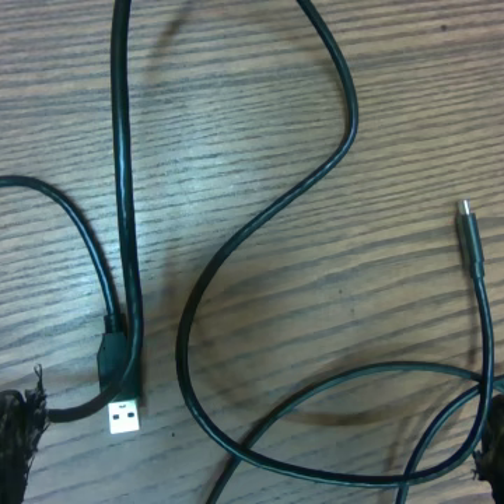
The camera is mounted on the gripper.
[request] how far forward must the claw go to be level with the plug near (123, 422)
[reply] 67 millimeters.
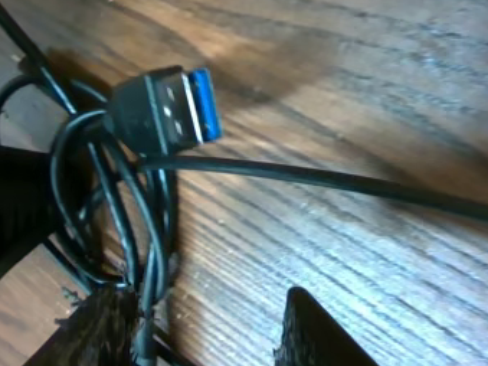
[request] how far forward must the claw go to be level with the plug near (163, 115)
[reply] 23 millimeters.
